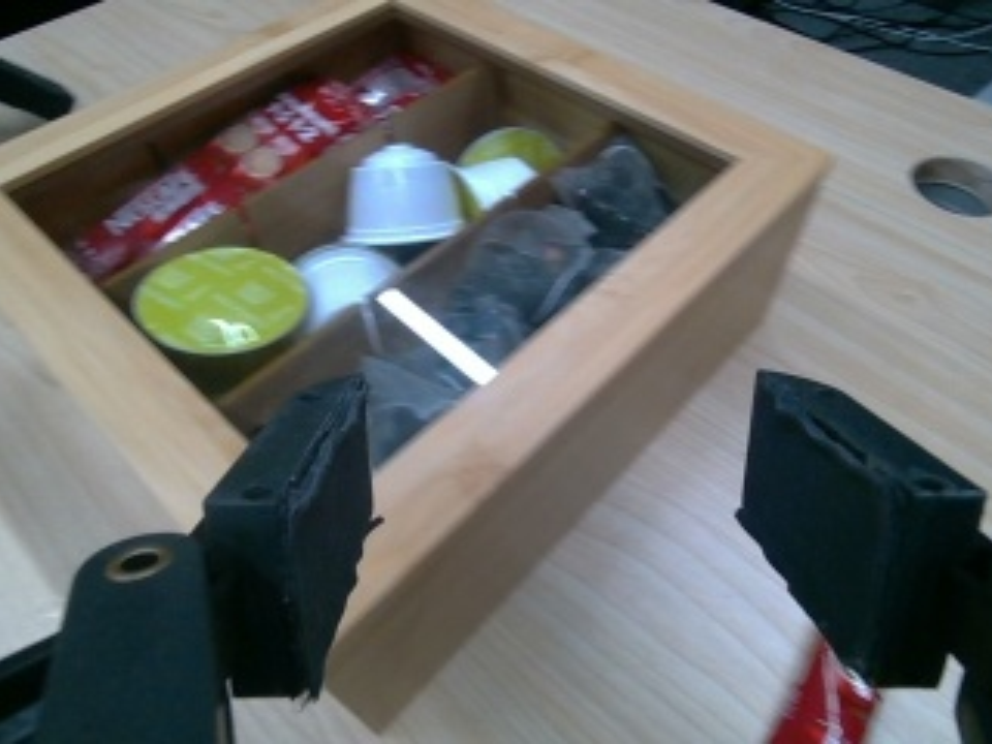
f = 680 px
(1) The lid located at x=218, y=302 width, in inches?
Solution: 2.1 in
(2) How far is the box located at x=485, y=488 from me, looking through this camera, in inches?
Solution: 6.5 in
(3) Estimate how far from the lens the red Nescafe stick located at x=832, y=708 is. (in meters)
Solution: 0.200 m
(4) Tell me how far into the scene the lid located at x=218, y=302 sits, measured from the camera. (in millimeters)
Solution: 219 mm
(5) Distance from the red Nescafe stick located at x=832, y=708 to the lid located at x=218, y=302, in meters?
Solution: 0.228 m
